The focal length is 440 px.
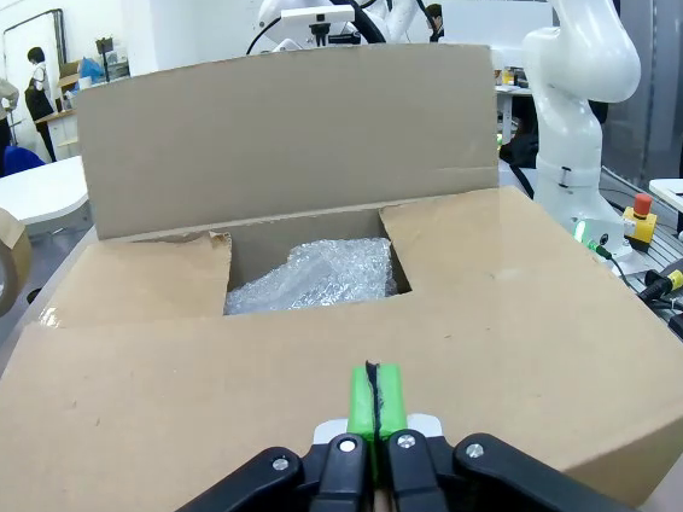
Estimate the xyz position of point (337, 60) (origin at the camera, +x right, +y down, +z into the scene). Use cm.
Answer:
(-0.3, -14.5, 30.4)

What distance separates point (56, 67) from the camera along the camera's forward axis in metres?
3.891

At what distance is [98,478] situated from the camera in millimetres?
134

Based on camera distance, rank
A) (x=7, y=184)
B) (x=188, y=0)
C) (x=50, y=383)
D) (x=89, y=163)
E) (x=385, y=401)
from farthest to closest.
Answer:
(x=188, y=0) > (x=7, y=184) > (x=89, y=163) > (x=50, y=383) > (x=385, y=401)

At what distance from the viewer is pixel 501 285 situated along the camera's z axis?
22.6 cm

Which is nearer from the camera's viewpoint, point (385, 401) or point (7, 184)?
point (385, 401)

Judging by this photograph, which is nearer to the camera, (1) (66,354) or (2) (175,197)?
(1) (66,354)

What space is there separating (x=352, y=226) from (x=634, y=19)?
3523mm

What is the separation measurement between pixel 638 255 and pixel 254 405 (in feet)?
2.579

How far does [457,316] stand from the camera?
0.207m

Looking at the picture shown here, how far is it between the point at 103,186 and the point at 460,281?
0.277m

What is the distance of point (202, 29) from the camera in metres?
3.942

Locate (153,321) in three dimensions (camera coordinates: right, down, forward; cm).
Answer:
(-10.1, 3.5, 21.9)

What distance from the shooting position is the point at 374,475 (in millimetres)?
113

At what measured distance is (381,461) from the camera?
0.373 ft

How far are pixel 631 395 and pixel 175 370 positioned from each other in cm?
20.1

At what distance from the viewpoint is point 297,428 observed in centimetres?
15.4
